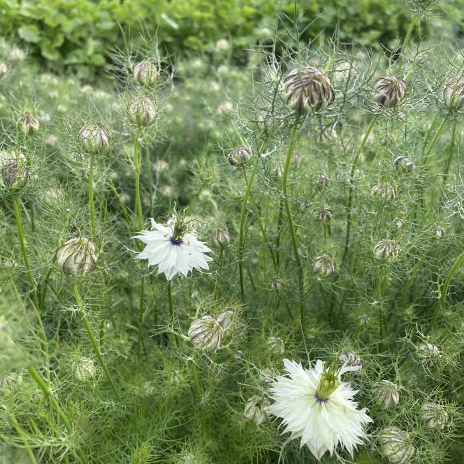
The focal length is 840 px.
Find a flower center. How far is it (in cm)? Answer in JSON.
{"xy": [327, 384], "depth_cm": 35.1}
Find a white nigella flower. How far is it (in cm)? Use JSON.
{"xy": [318, 407], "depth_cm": 35.3}
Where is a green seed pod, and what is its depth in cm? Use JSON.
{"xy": [308, 90], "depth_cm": 34.4}
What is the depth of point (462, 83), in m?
0.413
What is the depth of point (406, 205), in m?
0.475
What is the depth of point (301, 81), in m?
0.344
